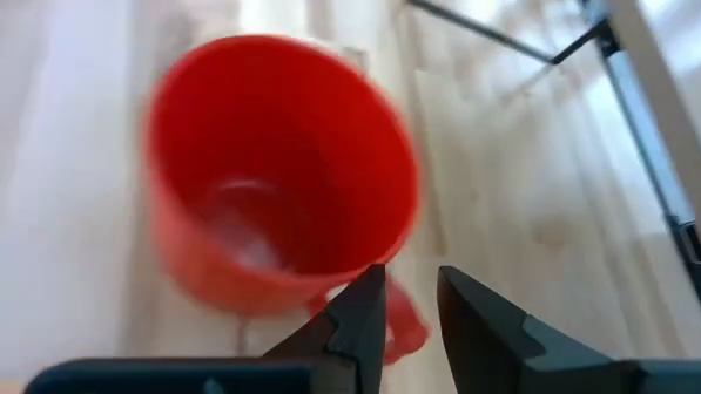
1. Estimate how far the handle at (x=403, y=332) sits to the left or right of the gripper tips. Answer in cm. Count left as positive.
+0.2
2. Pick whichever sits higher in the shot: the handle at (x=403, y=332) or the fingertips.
the fingertips
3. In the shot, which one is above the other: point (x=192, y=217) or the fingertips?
point (x=192, y=217)
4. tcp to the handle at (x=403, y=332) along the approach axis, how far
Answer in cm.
0.8
